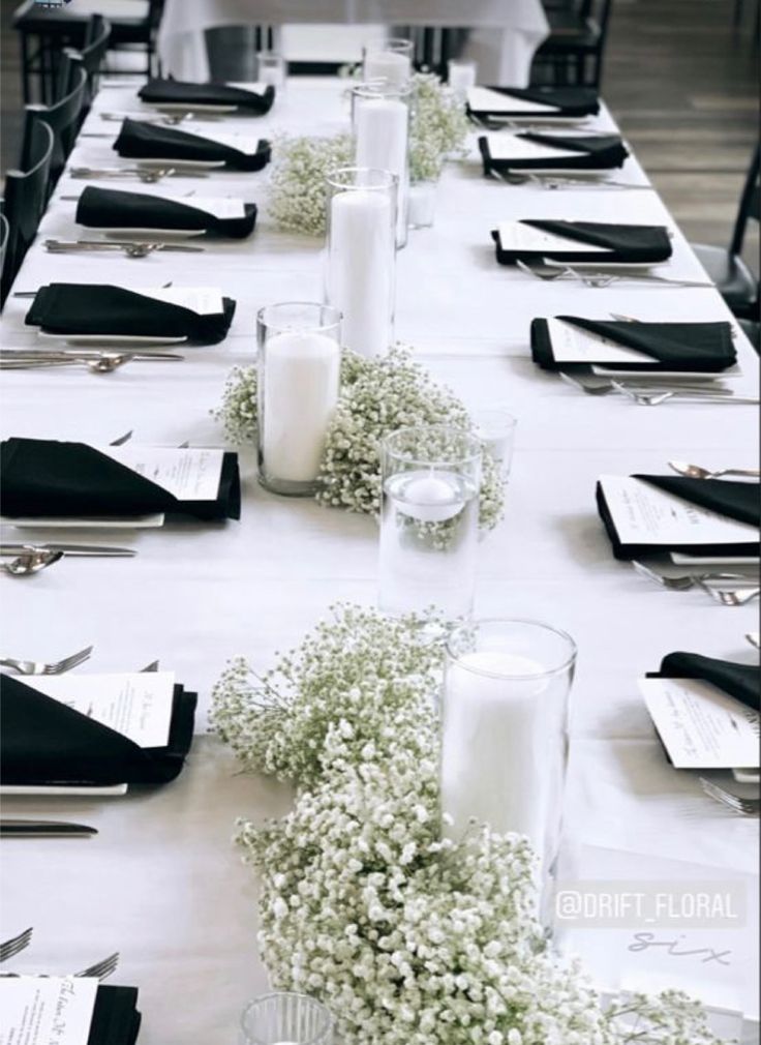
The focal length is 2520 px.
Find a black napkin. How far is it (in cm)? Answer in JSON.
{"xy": [122, 315], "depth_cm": 312.0}
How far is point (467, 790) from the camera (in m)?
1.910
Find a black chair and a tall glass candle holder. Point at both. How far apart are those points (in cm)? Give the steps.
Black chair: at (57, 123), depth ≈ 398.4 cm
Tall glass candle holder: at (508, 729), depth ≈ 188.6 cm
Difference across the image ≈ 99.3 cm
Depth difference = 398.4 - 188.6 = 209.8 cm
Straight-line distance = sqrt(difference across the image^2 + depth difference^2) = sqrt(99.3^2 + 209.8^2) = 232.1 cm
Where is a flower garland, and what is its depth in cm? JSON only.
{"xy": [366, 426], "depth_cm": 263.2}
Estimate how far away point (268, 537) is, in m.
2.580
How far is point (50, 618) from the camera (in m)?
2.410
